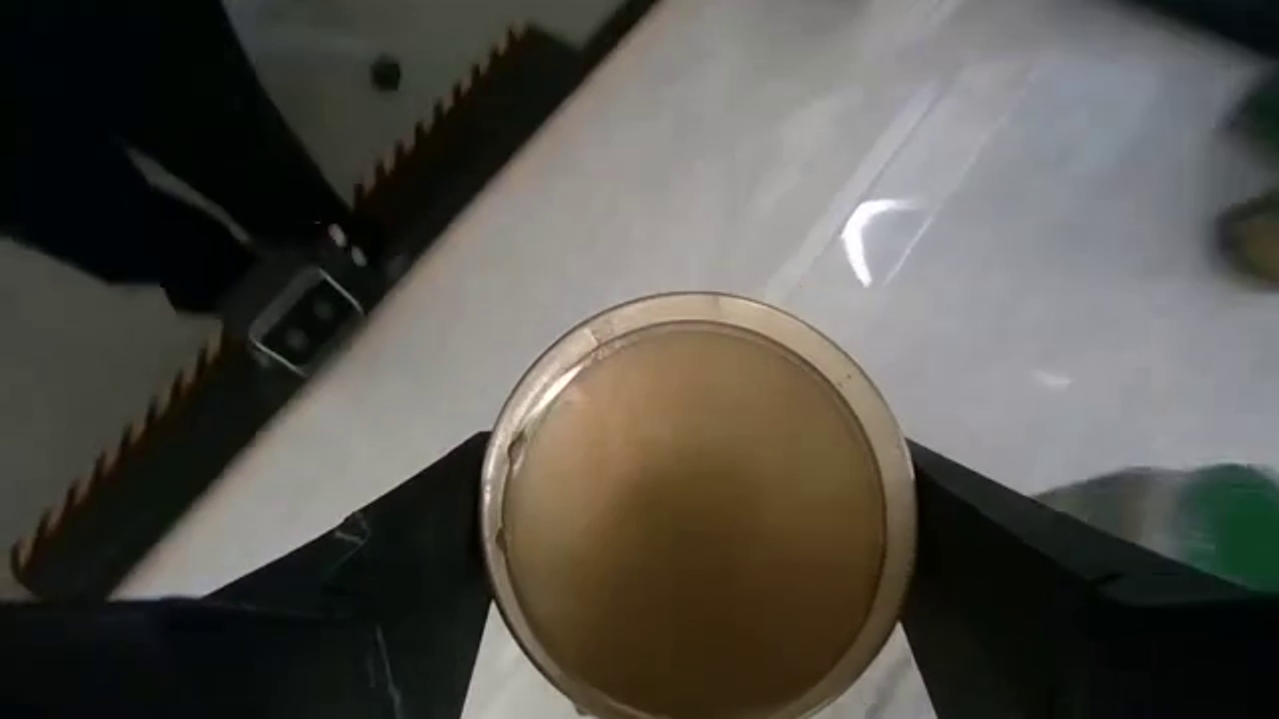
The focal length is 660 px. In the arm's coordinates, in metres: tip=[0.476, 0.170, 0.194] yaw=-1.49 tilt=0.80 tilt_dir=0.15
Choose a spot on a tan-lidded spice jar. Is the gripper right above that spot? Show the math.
Tan-lidded spice jar: pixel (698, 498)
Spot straight below the gripper: (698, 470)
Error right in the image ≈ -0.001 m
Error up in the image ≈ -0.009 m
Image right, in the arm's axes = (cos(yaw), sin(yaw)) = (cos(-1.49), sin(-1.49)) = (0.081, -0.997)
Image up, in the arm's axes = (-sin(yaw), cos(yaw)) = (0.997, 0.081)
Move = error right * image right + error up * image up = -0.001 * (0.081, -0.997) + (-0.009) * (0.997, 0.081) = (-0.009, 0.000) m
New position = tip + move = (0.476, 0.170) + (-0.009, 0.000) = (0.467, 0.170) m
Length of the move = sqrt((-0.009)^2 + 0.000^2) = 0.009 m
Lined up (within 0.02 m)? 0.009 < 0.02, so yes
